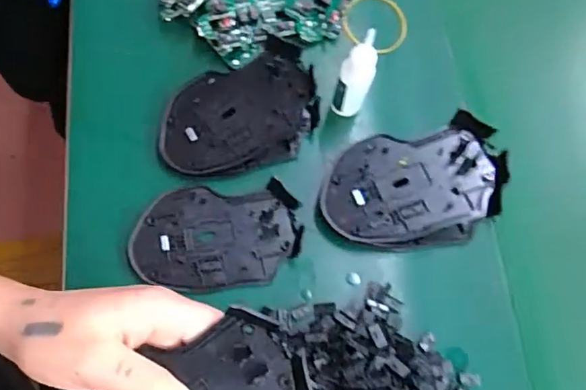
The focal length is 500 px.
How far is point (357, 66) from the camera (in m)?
0.325
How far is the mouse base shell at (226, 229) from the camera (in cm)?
33.8
